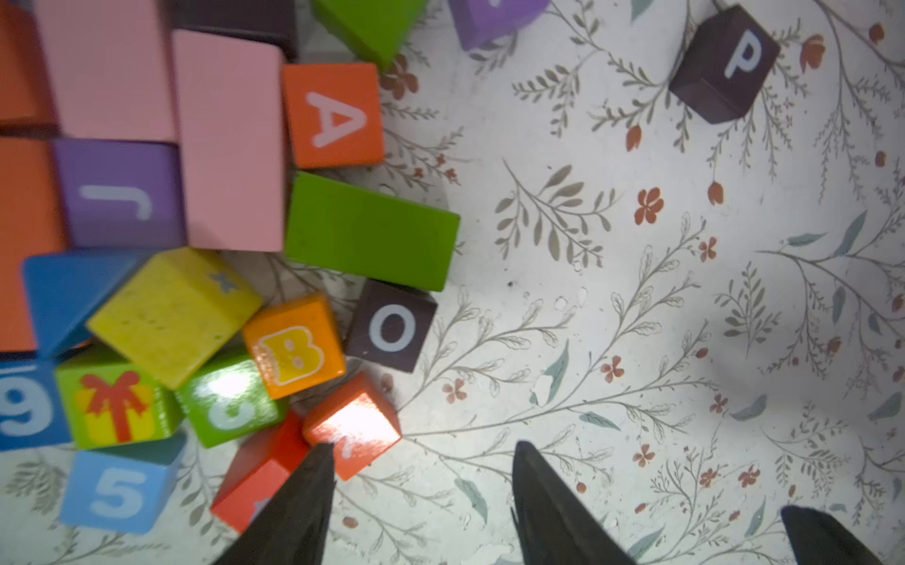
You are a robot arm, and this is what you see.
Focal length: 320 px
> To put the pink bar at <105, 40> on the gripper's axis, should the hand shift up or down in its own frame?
Up.
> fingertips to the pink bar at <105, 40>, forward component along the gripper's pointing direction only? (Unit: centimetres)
4.8 cm.
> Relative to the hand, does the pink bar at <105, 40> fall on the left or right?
Left.
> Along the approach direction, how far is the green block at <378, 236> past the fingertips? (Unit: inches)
2.0 in.
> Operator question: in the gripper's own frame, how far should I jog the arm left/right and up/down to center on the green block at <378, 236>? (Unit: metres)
Left: 0.019 m, up: 0.048 m.
